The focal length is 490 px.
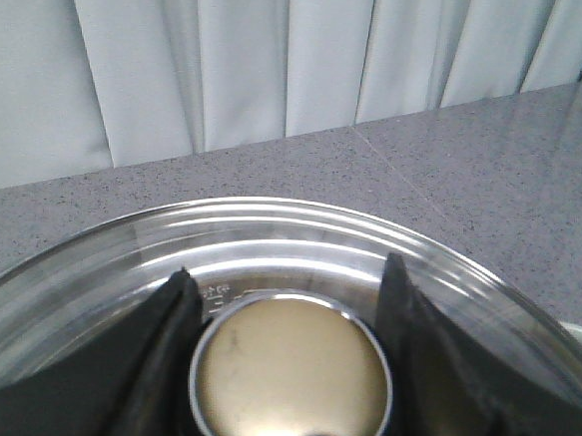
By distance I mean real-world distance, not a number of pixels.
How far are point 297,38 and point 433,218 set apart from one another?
225 millimetres

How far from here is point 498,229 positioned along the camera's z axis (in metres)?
0.445

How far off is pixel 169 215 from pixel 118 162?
0.329 meters

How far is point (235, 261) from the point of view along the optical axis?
0.690 feet

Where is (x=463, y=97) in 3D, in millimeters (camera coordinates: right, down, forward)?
(228, -160, 641)

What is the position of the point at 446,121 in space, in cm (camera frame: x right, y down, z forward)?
(19.4, -12.1, 60.6)

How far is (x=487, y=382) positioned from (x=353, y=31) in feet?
1.597

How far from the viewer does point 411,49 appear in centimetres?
56.2

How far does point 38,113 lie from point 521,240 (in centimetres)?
44.3

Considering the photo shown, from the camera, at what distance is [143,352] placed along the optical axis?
0.087 m

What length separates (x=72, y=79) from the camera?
43.1 centimetres

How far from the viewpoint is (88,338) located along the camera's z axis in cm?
17.8

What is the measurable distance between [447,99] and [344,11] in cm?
21.3

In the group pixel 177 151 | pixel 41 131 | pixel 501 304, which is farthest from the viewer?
pixel 177 151

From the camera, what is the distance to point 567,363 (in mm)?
166

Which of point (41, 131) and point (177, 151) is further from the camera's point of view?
point (177, 151)

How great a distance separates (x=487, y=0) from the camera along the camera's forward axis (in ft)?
1.813

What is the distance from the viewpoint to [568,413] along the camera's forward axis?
0.074 m

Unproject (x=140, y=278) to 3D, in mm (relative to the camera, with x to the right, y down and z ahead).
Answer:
(-59, 24, 195)

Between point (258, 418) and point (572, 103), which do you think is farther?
point (572, 103)

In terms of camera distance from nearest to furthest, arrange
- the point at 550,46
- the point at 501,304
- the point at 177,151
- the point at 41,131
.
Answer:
the point at 501,304, the point at 41,131, the point at 177,151, the point at 550,46

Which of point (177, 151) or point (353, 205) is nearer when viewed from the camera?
point (353, 205)

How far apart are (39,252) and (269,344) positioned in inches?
4.18
